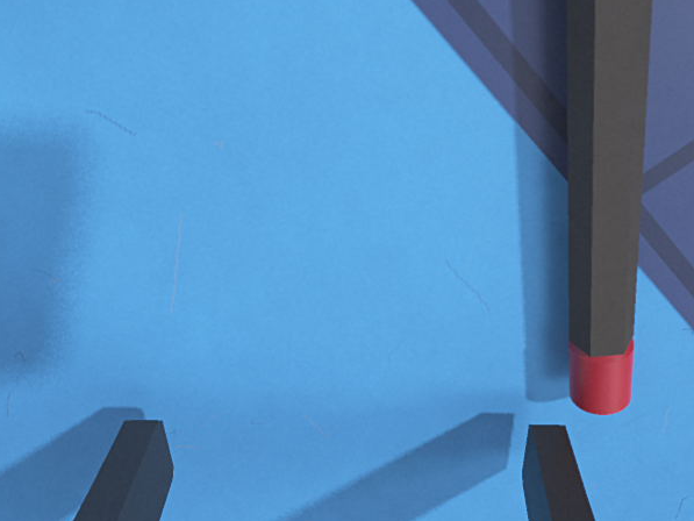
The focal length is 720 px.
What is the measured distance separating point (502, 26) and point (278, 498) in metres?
0.111

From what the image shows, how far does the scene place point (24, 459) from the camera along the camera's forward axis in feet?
0.525

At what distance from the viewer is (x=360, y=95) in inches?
4.25

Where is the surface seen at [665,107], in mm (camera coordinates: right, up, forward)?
(47, 23, 104)

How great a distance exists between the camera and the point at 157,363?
141 mm

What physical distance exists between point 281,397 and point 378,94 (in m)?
0.065

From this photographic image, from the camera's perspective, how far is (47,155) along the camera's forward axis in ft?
0.388

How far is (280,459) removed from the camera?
0.154 meters

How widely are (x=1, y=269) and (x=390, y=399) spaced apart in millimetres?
75

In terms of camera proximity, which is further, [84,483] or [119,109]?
[84,483]

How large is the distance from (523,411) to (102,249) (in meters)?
0.084

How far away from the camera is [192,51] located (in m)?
0.107

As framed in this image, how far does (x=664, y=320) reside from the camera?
0.125 metres

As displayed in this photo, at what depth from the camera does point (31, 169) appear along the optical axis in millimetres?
120

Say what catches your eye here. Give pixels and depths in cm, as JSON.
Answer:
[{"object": "pencil", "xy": [605, 186], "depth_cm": 10.1}]

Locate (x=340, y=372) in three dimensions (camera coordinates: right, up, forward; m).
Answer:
(-0.001, -0.022, 0.139)
